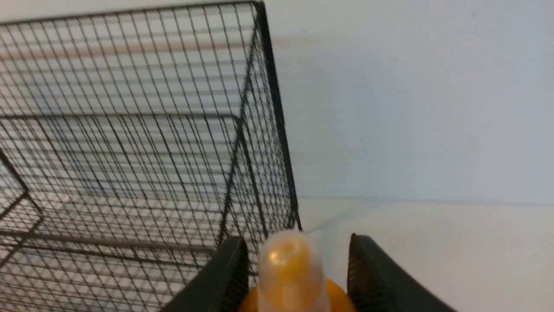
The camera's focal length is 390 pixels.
Check: the spot at pixel (233, 294) nearer than 5.5 cm to camera? (yes/no)
Answer: No.
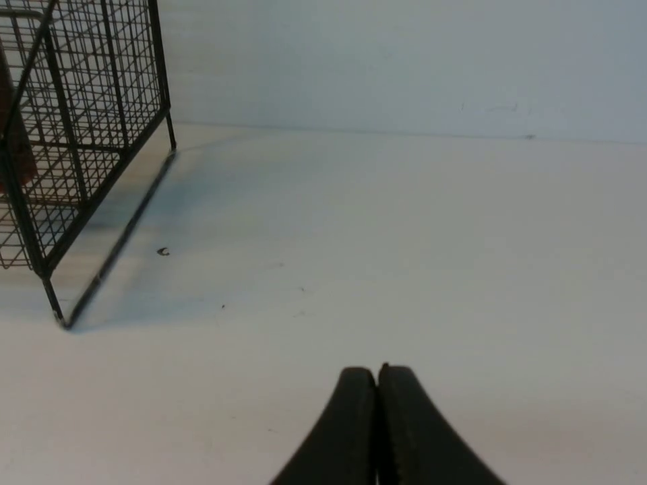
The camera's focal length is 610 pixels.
Check: the spot at pixel (557, 287) nearer than 80 cm to camera? (yes/no)
Answer: Yes.
